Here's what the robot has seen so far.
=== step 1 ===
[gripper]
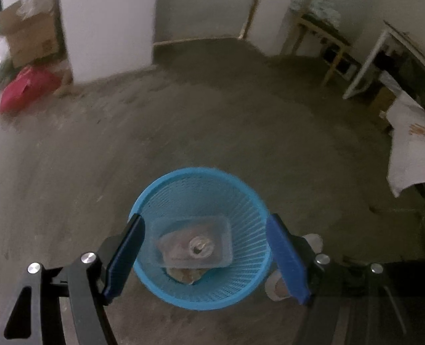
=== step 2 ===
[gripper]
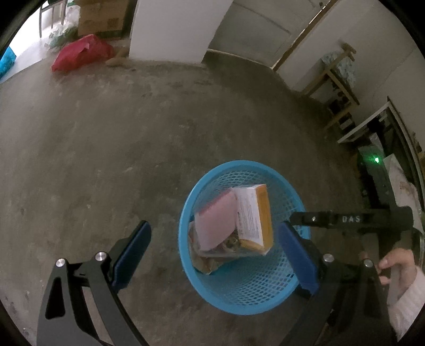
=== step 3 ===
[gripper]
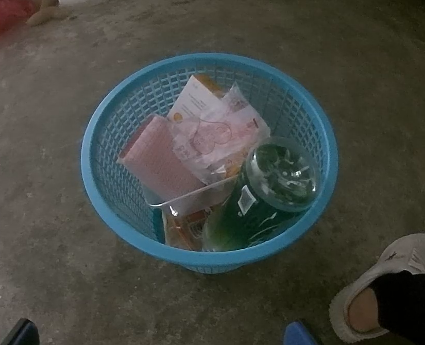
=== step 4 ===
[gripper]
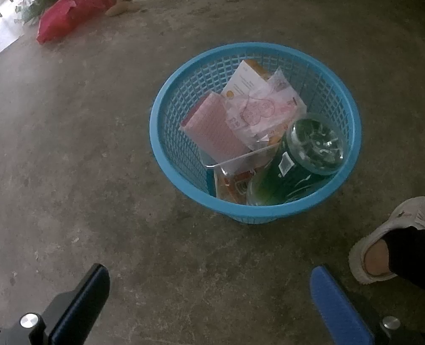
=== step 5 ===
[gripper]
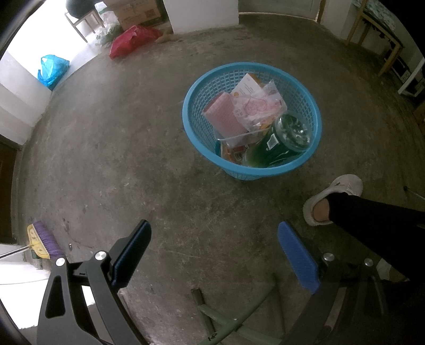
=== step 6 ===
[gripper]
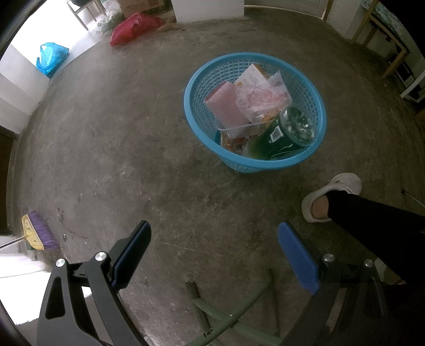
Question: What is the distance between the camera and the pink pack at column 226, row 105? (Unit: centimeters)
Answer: 30 cm

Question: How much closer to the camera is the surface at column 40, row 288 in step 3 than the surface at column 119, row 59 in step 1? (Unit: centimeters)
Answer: 31 cm

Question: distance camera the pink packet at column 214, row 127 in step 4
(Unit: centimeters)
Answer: 36 cm

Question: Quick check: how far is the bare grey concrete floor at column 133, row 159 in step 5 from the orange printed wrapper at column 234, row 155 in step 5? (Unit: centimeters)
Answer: 34 cm

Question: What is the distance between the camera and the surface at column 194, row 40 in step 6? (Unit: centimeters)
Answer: 57 cm

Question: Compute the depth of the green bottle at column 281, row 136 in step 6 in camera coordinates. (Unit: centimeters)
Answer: 23 cm

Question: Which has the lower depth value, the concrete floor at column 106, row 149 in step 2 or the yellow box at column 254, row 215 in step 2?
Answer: the yellow box

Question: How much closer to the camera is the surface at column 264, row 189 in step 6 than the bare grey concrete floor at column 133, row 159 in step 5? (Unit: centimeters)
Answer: 8 cm

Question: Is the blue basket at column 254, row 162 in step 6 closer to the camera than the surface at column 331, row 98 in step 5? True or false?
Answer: true

